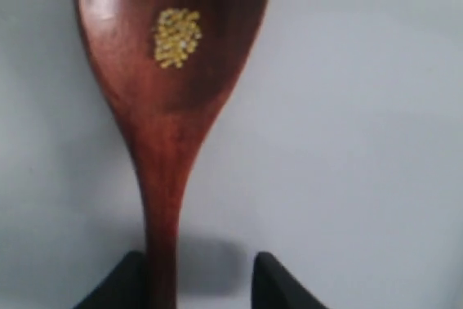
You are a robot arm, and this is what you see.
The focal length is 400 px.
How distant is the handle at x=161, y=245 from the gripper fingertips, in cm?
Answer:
2.6 centimeters
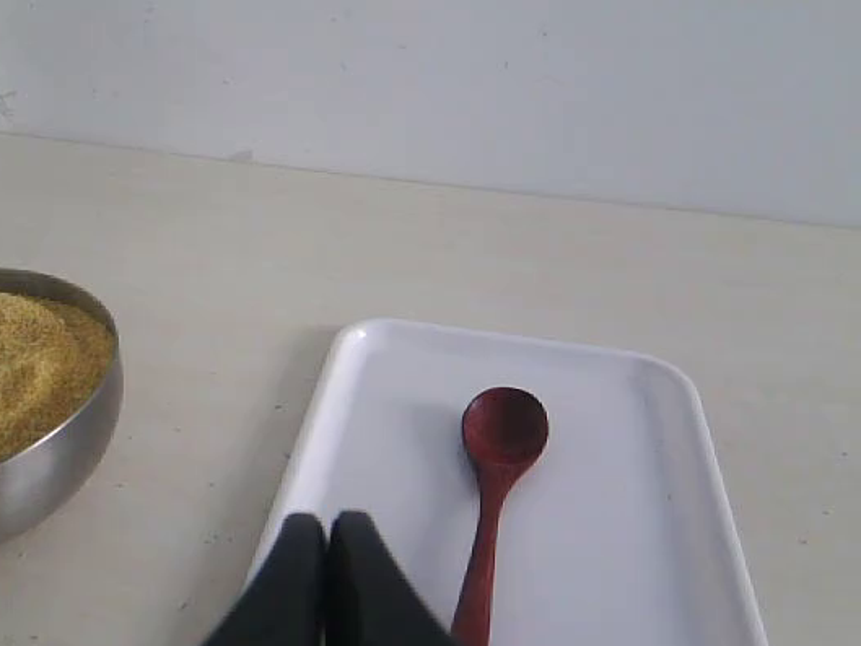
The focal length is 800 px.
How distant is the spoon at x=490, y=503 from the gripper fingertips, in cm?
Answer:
25.1 centimeters
